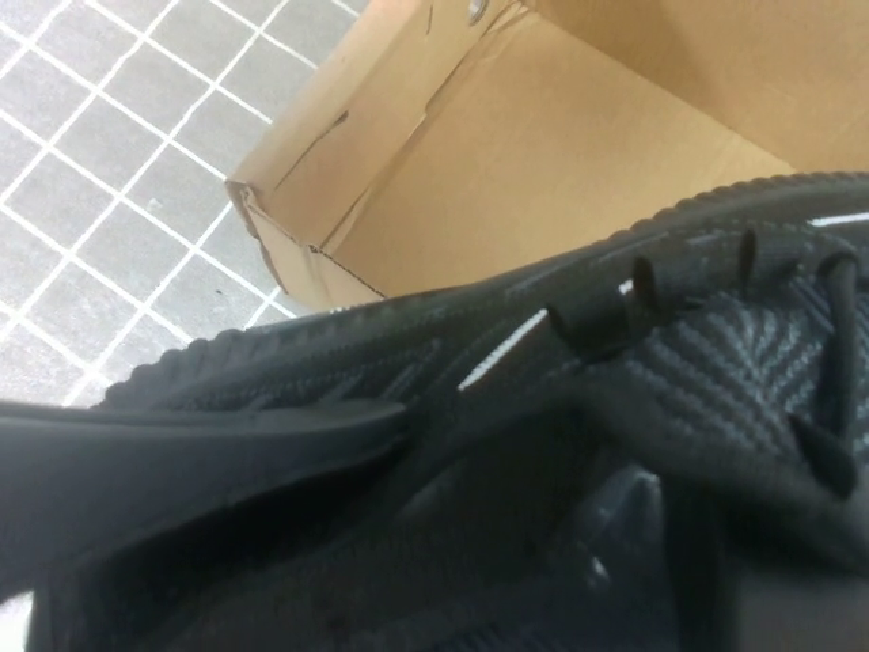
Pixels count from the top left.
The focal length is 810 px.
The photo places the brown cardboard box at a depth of 42.1 cm.
